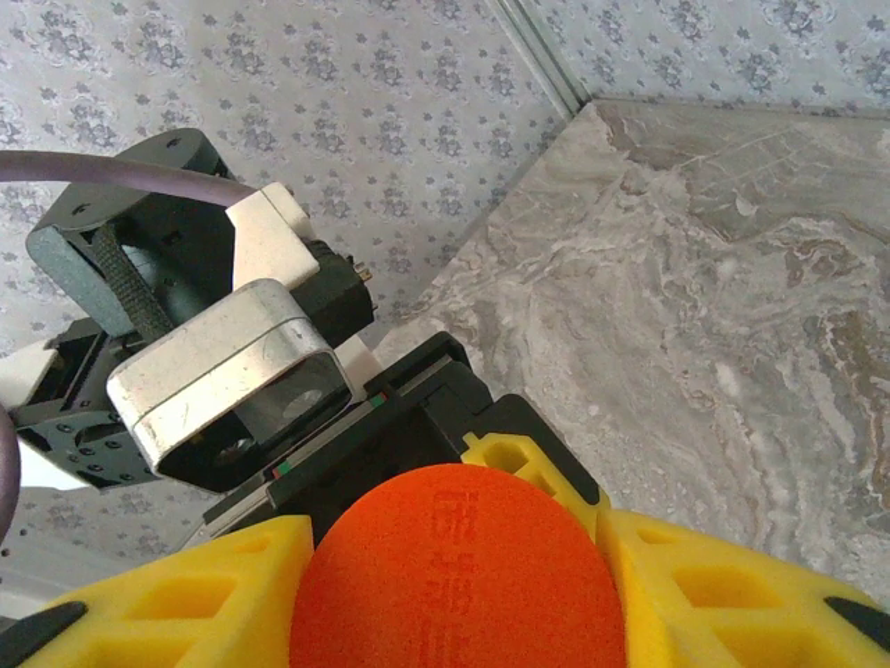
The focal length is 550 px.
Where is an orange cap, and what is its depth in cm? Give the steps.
Location: (455, 567)
Endpoints: (309, 566), (605, 566)
Size in pixels = 605 - 309 = 296 px
Actual size ~ 4.3 cm
Depth = focal length * actual size / size in pixels = 550 * 4.3 / 296 = 8.0 cm
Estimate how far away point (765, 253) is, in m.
0.462
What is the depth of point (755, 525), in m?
0.359
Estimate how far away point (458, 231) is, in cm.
83.7
